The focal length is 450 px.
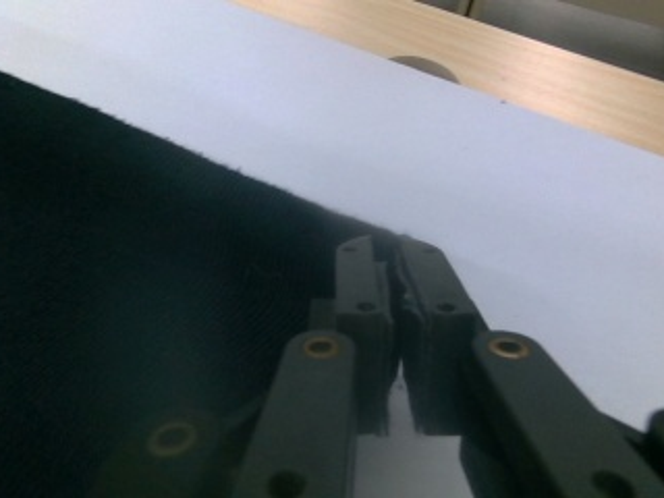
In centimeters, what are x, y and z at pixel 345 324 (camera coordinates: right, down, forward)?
(0.2, 1.3, 7.8)

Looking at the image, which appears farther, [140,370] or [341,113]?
[341,113]

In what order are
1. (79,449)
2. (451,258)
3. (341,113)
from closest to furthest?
(79,449), (451,258), (341,113)

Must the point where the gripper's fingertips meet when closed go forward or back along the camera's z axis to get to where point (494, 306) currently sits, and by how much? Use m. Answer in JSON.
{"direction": "forward", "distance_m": 0.037}

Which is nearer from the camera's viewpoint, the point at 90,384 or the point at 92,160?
the point at 90,384

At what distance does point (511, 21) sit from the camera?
1530mm

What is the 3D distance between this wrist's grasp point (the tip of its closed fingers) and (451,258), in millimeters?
55

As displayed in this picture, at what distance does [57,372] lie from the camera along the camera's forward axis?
4.20 inches

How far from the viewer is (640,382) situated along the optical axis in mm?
137

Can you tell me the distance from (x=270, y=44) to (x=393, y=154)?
3.57 inches

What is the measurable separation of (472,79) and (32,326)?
0.24m

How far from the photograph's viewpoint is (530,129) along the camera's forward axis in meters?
0.20

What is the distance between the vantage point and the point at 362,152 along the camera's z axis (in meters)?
0.18

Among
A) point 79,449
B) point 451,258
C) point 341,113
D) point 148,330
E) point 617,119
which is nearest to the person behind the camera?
point 79,449

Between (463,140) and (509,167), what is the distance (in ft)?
0.07

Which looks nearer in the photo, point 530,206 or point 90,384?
point 90,384

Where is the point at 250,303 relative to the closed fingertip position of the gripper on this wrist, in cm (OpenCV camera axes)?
(-3.5, 0.9, 1.7)

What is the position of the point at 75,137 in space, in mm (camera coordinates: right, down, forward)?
(-99, -43, 177)

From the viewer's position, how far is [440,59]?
0.858 feet

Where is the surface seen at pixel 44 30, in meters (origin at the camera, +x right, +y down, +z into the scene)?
(-0.136, -0.104, 0.216)

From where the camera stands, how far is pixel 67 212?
157 mm

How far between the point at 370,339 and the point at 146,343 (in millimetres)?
66

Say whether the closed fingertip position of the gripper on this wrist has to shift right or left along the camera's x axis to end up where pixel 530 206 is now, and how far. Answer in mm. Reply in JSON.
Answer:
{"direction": "right", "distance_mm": 66}

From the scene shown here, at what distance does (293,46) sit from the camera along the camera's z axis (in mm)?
222

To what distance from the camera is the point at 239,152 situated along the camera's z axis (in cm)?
18.0

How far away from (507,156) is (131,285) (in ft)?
0.50

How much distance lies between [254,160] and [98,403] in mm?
106
